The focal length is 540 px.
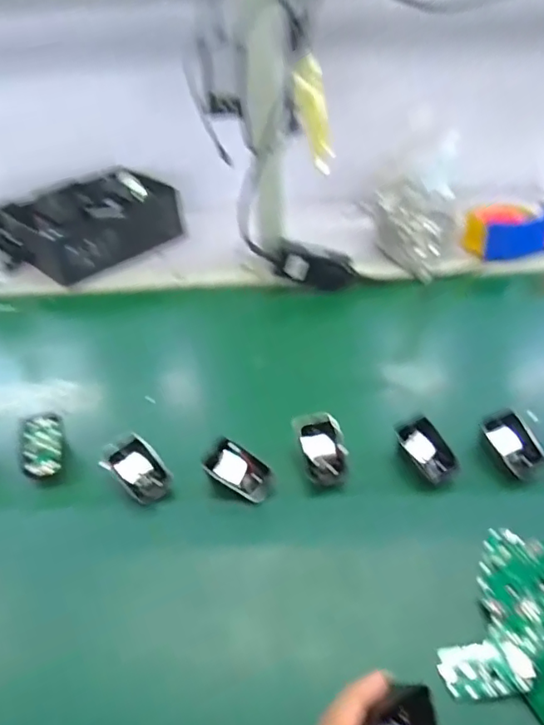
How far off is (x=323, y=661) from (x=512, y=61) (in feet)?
3.34

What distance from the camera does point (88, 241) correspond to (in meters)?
0.86

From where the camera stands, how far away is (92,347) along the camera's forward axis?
3.433ft

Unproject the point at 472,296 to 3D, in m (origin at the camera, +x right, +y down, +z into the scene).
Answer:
(0.369, -0.122, 0.992)

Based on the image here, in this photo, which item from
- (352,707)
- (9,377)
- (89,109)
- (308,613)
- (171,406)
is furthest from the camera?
(89,109)

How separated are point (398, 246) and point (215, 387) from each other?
1.485 ft

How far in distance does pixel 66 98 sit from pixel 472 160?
100.0cm

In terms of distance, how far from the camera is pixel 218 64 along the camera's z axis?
0.67 metres

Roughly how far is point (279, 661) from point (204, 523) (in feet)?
0.47

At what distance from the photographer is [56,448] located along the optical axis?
0.60 meters

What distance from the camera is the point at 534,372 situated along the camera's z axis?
1.01 meters

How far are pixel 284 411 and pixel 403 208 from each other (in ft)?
1.40

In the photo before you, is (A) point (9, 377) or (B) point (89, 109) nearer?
(A) point (9, 377)

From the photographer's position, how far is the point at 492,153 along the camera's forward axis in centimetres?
107.4

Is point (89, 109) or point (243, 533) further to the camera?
point (89, 109)

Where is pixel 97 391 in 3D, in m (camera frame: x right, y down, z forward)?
(-0.343, 0.056, 1.061)

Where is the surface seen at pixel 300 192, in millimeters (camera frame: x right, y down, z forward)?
(64, -377, 1196)

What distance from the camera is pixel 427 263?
0.83 m

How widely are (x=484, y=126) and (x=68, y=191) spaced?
791 millimetres

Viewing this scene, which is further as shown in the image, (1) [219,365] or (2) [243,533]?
(1) [219,365]

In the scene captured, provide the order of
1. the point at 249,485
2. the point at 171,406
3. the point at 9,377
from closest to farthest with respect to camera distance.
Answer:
the point at 249,485, the point at 9,377, the point at 171,406

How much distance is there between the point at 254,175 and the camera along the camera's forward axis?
73.5 cm

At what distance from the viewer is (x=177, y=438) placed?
1100mm
